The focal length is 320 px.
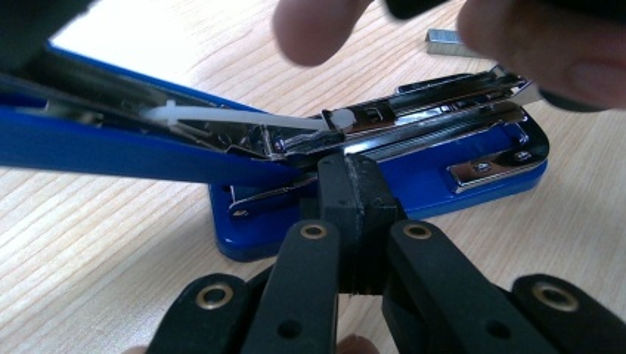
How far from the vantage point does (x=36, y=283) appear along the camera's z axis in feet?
0.34

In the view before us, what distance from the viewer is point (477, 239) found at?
0.378ft

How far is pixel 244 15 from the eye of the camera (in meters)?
0.20

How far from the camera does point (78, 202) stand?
0.12m

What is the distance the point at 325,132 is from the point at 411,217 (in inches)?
1.84

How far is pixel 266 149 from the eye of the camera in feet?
0.32

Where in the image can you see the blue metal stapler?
(383, 167)

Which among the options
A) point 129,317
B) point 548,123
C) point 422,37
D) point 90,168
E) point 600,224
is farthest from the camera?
point 422,37

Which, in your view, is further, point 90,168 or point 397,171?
point 397,171

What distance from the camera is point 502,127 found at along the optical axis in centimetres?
12.7

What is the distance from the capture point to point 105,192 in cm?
12.5

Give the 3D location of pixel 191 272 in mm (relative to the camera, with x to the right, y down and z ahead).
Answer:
(-41, 32, 108)

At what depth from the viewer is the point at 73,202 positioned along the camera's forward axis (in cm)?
12.2

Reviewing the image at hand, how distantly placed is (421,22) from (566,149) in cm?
11.1

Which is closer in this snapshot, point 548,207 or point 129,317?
point 129,317

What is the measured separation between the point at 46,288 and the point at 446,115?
0.15 m

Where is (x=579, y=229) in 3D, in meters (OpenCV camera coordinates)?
(0.100, 0.020, 0.118)

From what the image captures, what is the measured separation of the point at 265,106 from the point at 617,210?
0.497 ft
